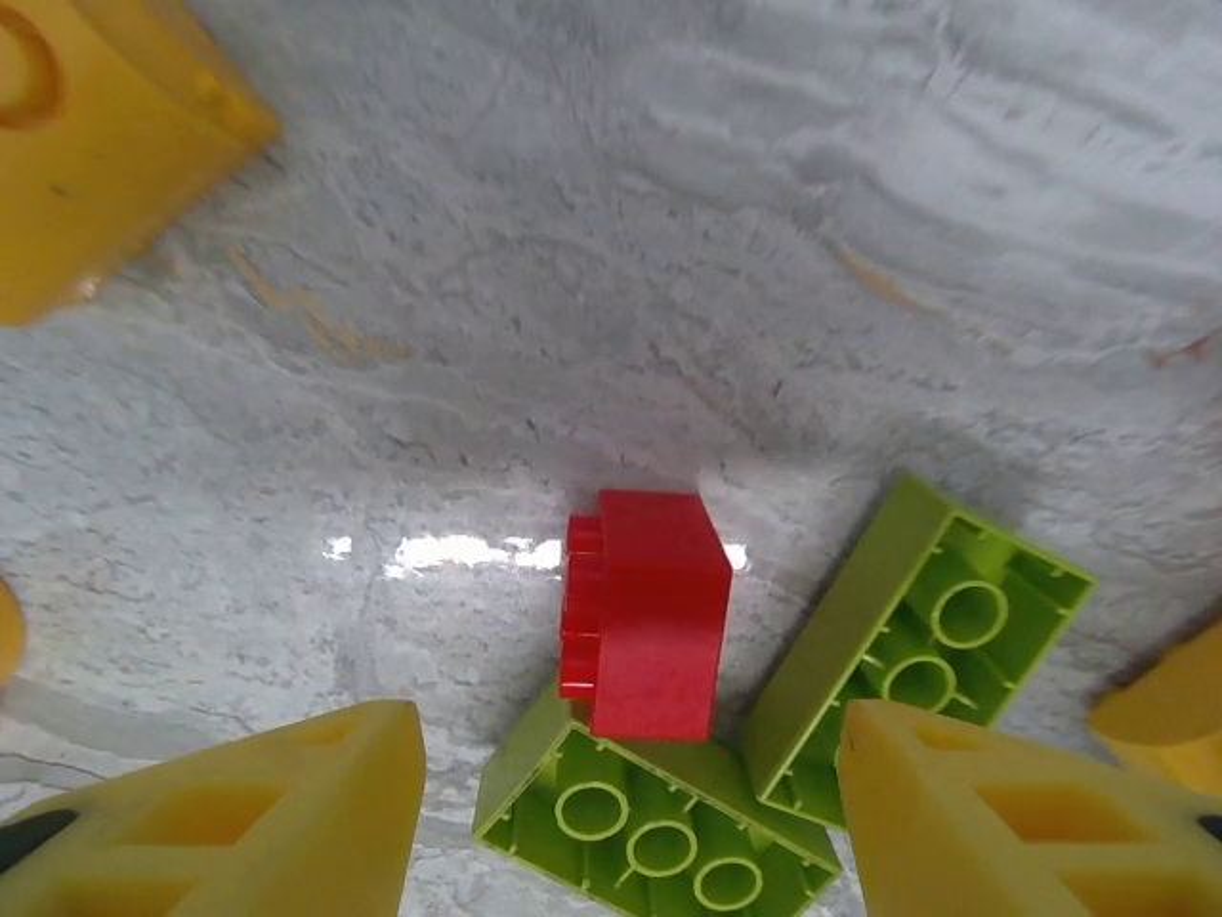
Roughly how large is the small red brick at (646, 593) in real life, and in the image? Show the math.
True size ≈ 4.3 cm
Edge pixels: (639, 739), (652, 491)
Size in the image = √((652 − 639)² + (739 − 491)²) = 248 px
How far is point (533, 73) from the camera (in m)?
0.117
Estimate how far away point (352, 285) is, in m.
0.125
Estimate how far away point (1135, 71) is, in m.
0.123
